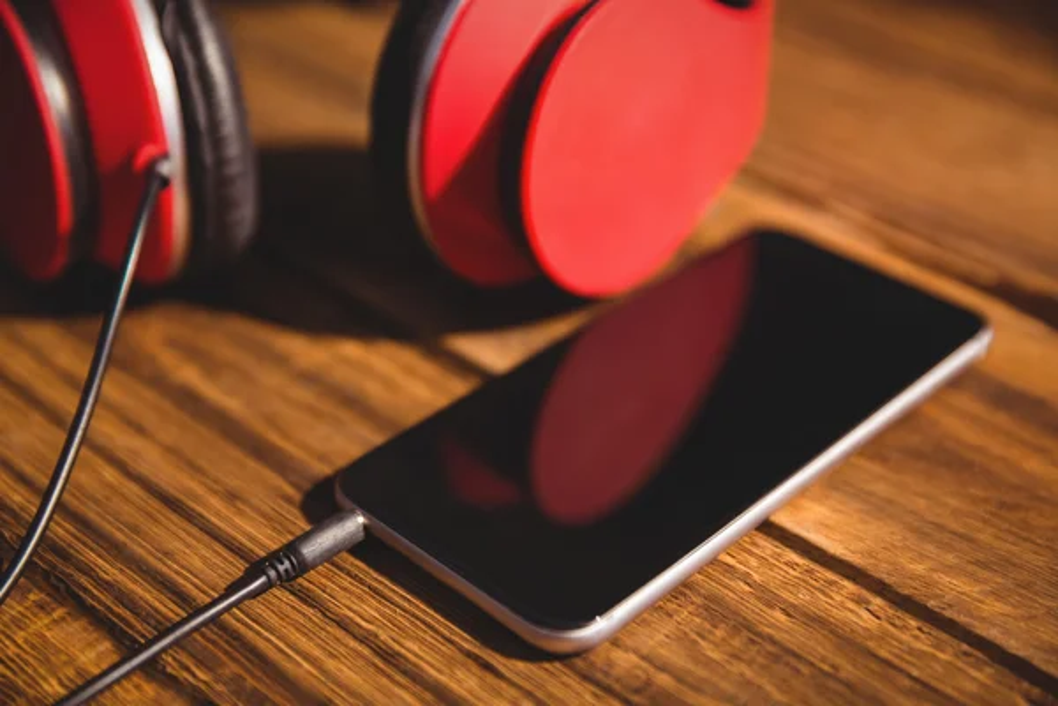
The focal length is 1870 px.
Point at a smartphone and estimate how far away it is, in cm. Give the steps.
Pixel: (655, 433)
Endpoints: (411, 555), (956, 306)
Size in the image = sqrt((956 - 411)**2 + (555 - 306)**2) = 599 px
Physical size ~ 12.9 cm
Distance from the camera = focal length * physical size / size in the image = 1870 * 12.9 / 599 = 40.3 cm
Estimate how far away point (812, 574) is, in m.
0.38
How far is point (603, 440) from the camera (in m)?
0.40
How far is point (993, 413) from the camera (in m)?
0.43
